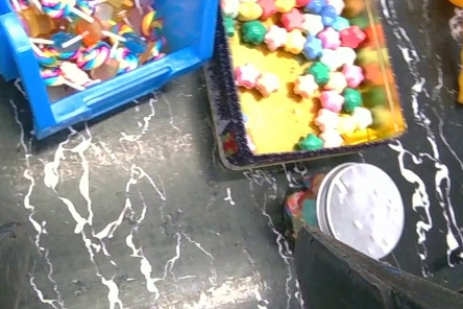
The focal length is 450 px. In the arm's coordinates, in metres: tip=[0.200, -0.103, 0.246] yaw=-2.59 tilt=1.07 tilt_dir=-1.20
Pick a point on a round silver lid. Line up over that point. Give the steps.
Round silver lid: at (364, 209)
Spot straight below the gripper: (75, 246)
Offset right in the picture ≈ 0.230 m
Offset up in the picture ≈ 0.032 m
Picture right, in the arm's axes = (cos(yaw), sin(yaw)) = (cos(-2.59), sin(-2.59)) = (-0.852, -0.524)
Picture up, in the arm's axes = (-sin(yaw), cos(yaw)) = (0.524, -0.852)
Move = offset right * picture right + offset up * picture up = 0.230 * (-0.852, -0.524) + 0.032 * (0.524, -0.852) = (-0.179, -0.148) m
Goal = tip + move = (0.200, -0.103) + (-0.179, -0.148) = (0.021, -0.251) m
Distance to move = sqrt((-0.179)^2 + (-0.148)^2) = 0.232 m
Already lined up (within 0.02 m)? 0.232 >= 0.02, so no
